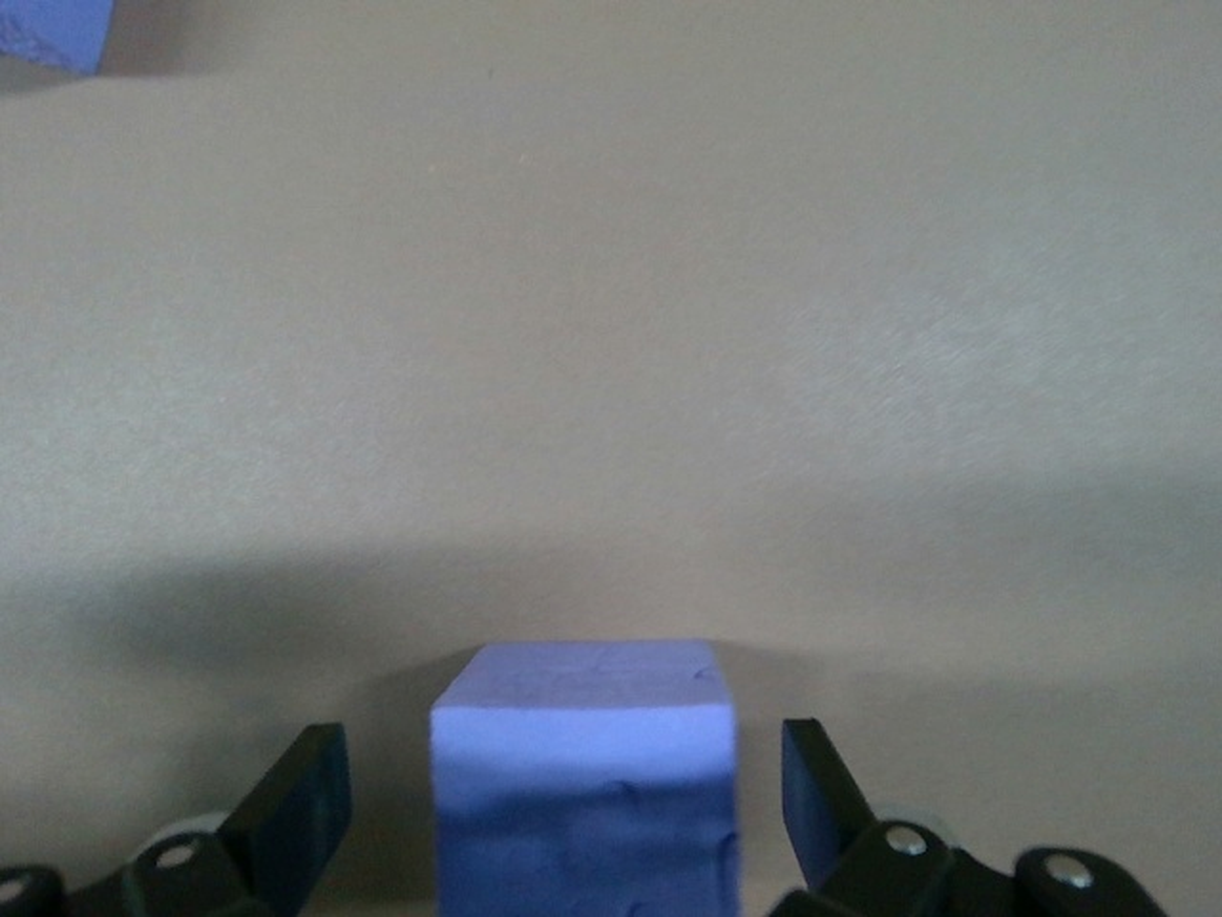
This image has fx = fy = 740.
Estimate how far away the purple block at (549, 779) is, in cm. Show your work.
True size ~ 5.8 cm
Opposite edges: (432, 779), (736, 779)
Apparent size = 736 - 432 = 304 px
Depth = focal length * true size / apparent size = 740 * 5.8 / 304 = 14.1 cm
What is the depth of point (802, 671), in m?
0.20
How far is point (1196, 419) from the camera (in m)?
0.20
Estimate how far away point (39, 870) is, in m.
0.10
